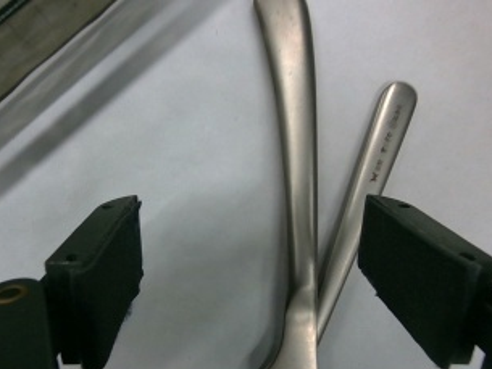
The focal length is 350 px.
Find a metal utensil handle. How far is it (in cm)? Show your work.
Pixel: (392, 116)
Edges: (318, 320), (404, 82)
Size in pixels = sqrt((404 - 318)^2 + (320 - 82)^2) = 253 px
Physical size: about 9.4 cm
Distance = focal length * physical size / size in pixels = 350 * 9.4 / 253 = 13.0 cm
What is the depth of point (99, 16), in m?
0.120
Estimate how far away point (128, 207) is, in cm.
8.9
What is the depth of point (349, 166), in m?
0.130
